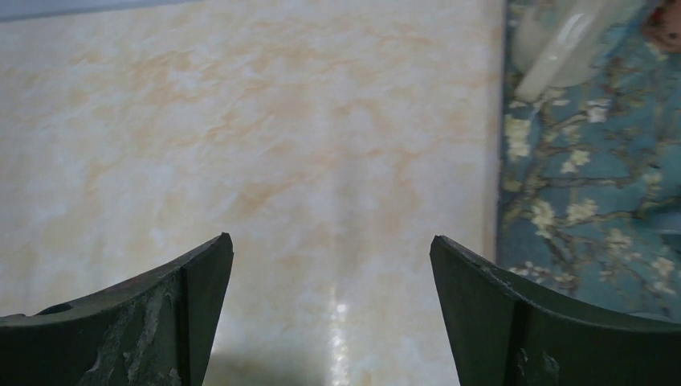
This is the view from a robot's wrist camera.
[request] How much depth separates the spot at column 540, row 318 from the spot at column 258, row 199?
[reply] Roughly 29.3 cm
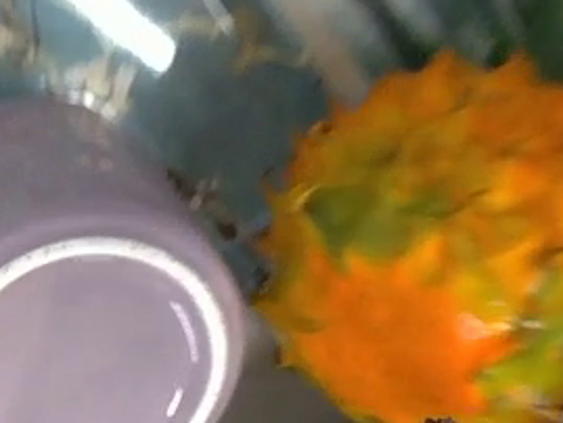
[request] How much depth separates the spot at column 17, row 227 from the spot at column 323, row 116?
[reply] Roughly 11.1 cm
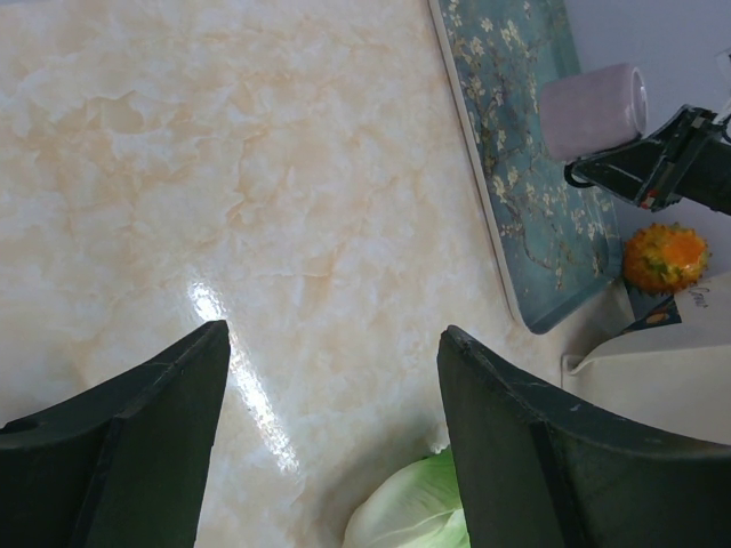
[request] How much depth separates the spot at column 254, row 417 from the spot at column 586, row 265?
[reply] Roughly 36.0 cm
